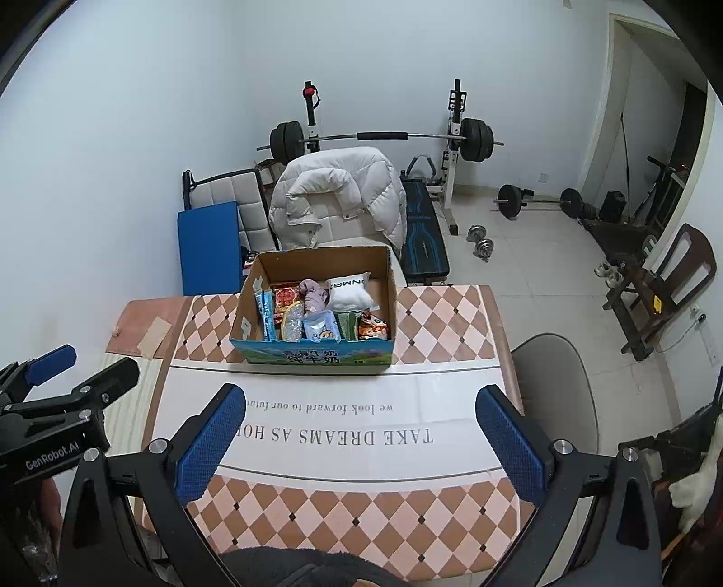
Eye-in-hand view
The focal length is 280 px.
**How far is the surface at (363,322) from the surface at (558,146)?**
2.61 metres

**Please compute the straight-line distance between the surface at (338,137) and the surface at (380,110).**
0.44 metres

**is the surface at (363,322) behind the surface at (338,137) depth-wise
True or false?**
false

